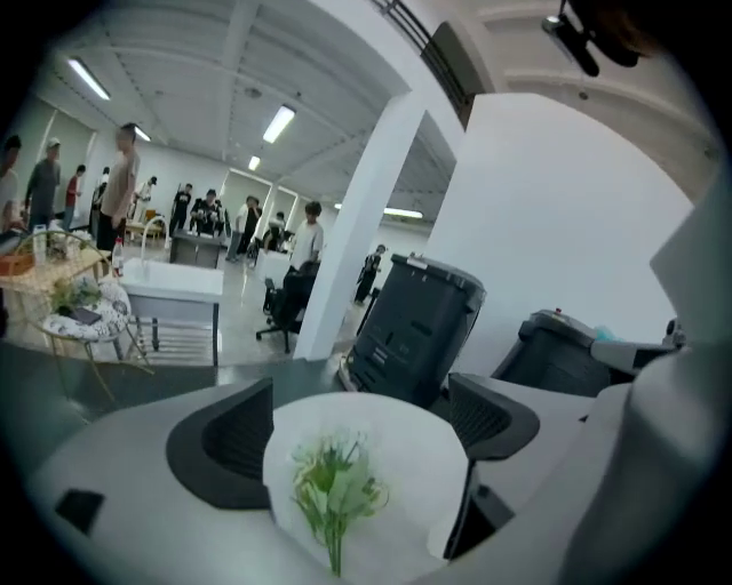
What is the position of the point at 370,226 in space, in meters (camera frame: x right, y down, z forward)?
(0.031, -0.468, 1.142)

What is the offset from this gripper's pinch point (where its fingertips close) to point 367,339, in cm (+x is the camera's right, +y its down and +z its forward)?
(0.6, 24.3, 99.8)

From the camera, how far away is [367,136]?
1878 mm

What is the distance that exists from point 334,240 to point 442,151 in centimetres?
158.2

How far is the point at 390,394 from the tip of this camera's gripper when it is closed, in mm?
1004

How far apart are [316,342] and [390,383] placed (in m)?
0.635

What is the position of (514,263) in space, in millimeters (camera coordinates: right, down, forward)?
(1260, -267, 1193)

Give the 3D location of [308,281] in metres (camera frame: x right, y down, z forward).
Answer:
(-0.476, -0.108, 1.394)

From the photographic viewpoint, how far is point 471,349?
4.518ft

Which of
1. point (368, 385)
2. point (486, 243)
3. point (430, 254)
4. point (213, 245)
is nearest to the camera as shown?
point (368, 385)

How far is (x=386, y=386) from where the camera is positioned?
3.174 ft

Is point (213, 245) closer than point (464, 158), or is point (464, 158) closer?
point (464, 158)

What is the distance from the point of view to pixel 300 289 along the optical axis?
142.3 cm

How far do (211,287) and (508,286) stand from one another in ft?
6.998

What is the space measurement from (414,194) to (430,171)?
1016mm

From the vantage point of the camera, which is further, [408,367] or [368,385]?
[368,385]

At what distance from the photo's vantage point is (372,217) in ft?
3.677

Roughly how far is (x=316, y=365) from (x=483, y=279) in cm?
160.2

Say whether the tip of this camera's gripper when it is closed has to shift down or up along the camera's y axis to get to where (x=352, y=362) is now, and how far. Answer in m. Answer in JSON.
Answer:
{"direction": "down", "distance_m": 0.433}

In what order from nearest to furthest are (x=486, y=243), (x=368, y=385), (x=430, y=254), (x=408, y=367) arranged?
1. (x=408, y=367)
2. (x=368, y=385)
3. (x=486, y=243)
4. (x=430, y=254)

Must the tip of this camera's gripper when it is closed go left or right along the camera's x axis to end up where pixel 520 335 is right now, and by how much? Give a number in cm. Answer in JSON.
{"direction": "right", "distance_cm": 72.5}

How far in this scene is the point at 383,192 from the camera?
1.094 m

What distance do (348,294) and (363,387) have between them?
0.668 m

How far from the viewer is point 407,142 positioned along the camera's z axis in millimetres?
1030

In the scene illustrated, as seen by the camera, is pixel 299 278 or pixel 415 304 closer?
pixel 415 304

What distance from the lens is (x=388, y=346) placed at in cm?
98.7

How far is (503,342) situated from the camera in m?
1.210
